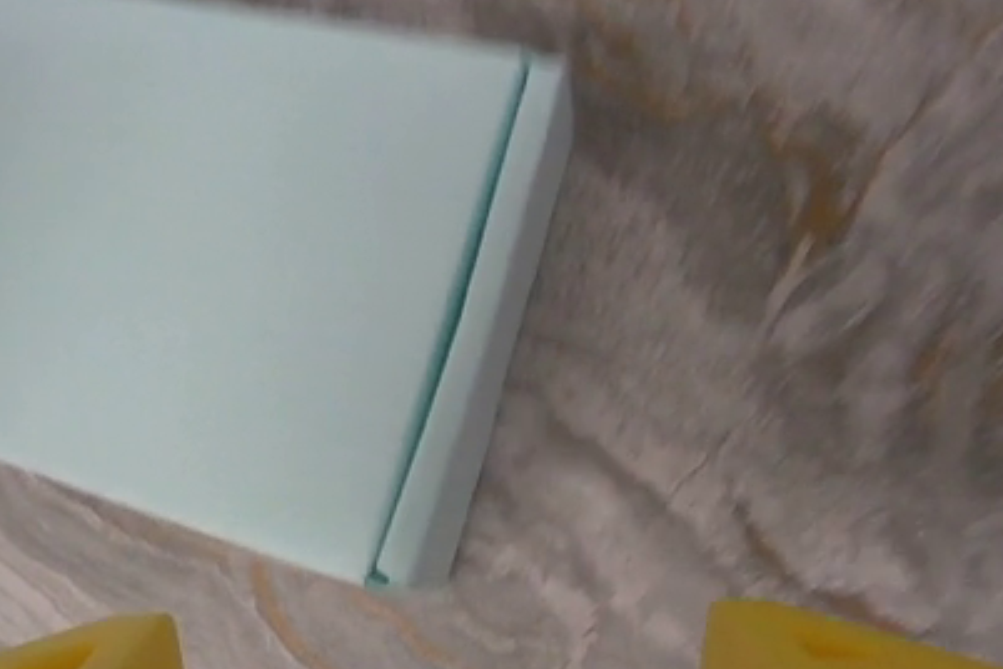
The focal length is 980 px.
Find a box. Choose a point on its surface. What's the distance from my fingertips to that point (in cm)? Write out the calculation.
Where the fingertips would meet: at (441, 652), depth ≈ 9.3 cm
Box: at (178, 258), depth ≈ 19.1 cm
Ahead = object depth - fingertip depth = 19.1 - 9.3 = 9.8 cm
Right of the fingertips ≈ -5.0 cm
Down from the fingertips ≈ -4.0 cm
Total distance = sqrt(ahead^2 + right^2 + down^2) = sqrt(9.8^2 + (-5.0)^2 + (-4.0)^2) = 11.7 cm
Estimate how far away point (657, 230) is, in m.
0.213
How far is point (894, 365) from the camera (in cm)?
19.4
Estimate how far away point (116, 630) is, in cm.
8.5
